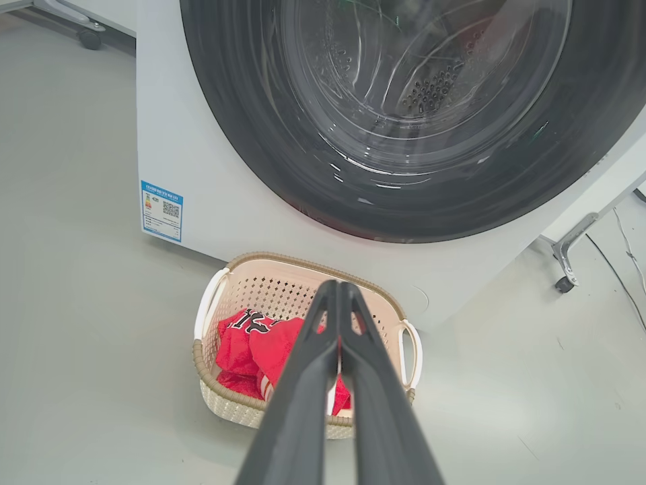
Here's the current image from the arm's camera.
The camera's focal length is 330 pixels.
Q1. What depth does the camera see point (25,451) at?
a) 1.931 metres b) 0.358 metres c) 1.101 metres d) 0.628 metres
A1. b)

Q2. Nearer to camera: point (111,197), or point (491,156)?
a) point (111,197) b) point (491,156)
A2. b)

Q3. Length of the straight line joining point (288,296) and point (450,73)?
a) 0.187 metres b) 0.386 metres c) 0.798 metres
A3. b)

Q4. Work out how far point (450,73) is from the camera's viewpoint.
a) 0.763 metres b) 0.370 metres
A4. b)

